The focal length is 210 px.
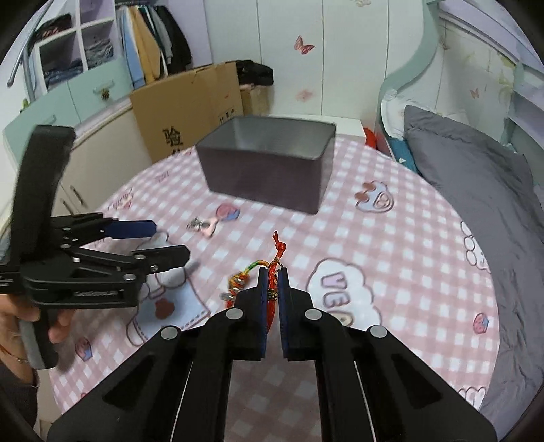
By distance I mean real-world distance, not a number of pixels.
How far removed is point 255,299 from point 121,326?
6.07 inches

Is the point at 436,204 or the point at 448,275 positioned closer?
the point at 448,275

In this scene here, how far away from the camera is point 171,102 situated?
0.687 metres

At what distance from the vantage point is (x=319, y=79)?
107.7 cm

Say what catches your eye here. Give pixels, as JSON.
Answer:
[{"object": "grey bed", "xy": [476, 187]}]

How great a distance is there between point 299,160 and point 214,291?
13.4 centimetres

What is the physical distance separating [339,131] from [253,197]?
3.369 ft

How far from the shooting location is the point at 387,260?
0.171 metres

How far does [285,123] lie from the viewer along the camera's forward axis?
0.247 metres

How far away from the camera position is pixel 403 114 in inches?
35.57

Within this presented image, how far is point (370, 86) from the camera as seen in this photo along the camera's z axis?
1.005m

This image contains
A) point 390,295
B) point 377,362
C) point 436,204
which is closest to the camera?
point 377,362

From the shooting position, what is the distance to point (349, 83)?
1.035 m

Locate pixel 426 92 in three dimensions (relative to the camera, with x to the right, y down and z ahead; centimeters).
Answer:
(98.5, -81.3, 86.3)

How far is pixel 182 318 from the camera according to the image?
0.150 meters

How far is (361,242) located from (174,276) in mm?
179

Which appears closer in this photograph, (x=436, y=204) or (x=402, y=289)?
(x=402, y=289)

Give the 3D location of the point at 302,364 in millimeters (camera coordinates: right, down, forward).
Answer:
(22, 100, 121)
